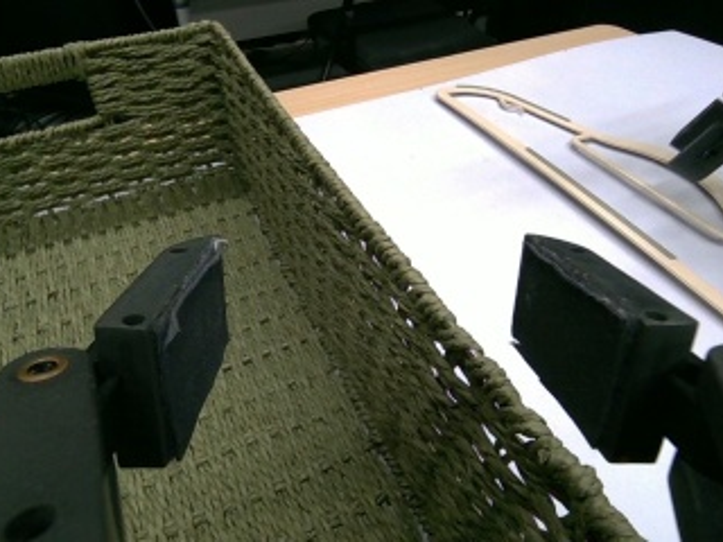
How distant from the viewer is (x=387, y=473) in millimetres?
233

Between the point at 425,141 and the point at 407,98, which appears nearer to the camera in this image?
the point at 425,141

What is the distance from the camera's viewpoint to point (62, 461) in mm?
54

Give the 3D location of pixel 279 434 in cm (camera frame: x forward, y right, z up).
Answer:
(24.4, -4.1, -8.2)

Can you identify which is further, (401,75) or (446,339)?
(401,75)

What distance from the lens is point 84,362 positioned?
0.231 feet

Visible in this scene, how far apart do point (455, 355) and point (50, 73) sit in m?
0.308

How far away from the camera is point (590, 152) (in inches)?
17.10

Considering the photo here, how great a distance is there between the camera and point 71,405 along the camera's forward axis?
2.44 inches

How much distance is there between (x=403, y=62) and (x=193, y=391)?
3.833 ft

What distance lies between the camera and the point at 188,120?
0.359m

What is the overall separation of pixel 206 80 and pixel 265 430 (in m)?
0.247

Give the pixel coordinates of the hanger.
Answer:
(617, 147)

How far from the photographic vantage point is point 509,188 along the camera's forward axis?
0.399 m

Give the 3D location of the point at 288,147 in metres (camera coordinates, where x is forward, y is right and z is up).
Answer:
(0.241, -0.036, 0.061)

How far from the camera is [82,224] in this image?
0.349 m

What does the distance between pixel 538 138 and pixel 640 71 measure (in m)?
0.213

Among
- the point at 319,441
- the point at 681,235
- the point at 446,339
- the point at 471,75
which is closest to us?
the point at 446,339
